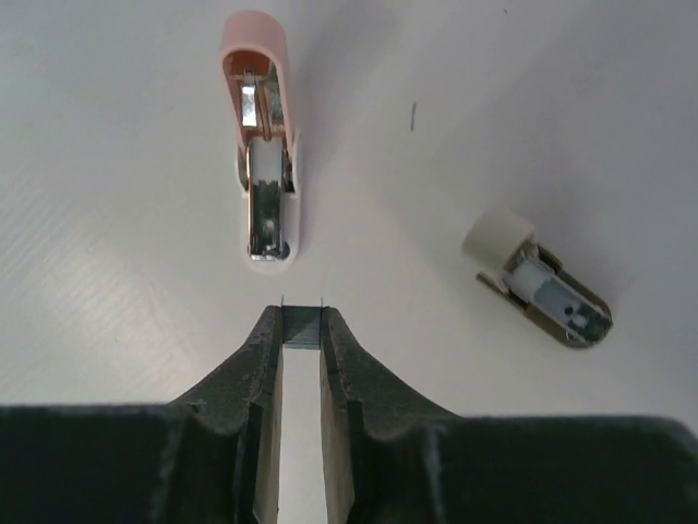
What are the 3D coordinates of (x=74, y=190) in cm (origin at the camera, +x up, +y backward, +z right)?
(3.5, -21.8, -13.5)

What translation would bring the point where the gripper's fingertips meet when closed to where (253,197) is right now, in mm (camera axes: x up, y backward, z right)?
(46, -56, -27)

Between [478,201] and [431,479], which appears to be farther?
[478,201]

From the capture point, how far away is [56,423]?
0.103 ft

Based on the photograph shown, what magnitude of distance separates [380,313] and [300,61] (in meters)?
0.12

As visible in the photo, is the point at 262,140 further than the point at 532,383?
No

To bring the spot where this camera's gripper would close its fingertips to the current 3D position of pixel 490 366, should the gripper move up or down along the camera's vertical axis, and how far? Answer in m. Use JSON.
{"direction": "down", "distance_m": 0.033}

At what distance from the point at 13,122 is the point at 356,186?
169mm

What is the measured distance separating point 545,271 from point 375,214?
7.7 cm

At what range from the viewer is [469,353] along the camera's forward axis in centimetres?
23.2

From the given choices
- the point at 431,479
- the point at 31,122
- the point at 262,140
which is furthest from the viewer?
the point at 31,122

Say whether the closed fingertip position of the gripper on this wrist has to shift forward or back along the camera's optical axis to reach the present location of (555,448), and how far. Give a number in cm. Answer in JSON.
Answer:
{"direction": "back", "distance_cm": 11.5}

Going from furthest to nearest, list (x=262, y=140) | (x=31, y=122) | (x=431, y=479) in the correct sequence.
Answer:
(x=31, y=122) > (x=262, y=140) > (x=431, y=479)

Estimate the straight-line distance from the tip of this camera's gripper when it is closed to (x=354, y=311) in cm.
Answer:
8.2

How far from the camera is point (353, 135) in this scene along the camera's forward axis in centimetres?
21.7

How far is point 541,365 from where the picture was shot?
0.23 metres

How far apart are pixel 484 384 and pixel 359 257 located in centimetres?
8.8

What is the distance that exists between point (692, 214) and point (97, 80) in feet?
0.92

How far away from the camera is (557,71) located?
0.701ft

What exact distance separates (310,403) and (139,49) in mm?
189

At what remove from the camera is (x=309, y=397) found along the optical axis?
235 mm

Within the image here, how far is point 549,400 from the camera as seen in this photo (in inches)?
9.28

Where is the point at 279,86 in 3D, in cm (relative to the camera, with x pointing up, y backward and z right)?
(6.2, -16.3, -2.5)

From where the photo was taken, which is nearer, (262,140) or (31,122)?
(262,140)

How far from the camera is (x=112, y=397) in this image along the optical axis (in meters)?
0.23

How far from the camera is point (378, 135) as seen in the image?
21.7 cm

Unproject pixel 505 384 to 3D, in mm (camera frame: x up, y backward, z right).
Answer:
(-60, -235, 75)
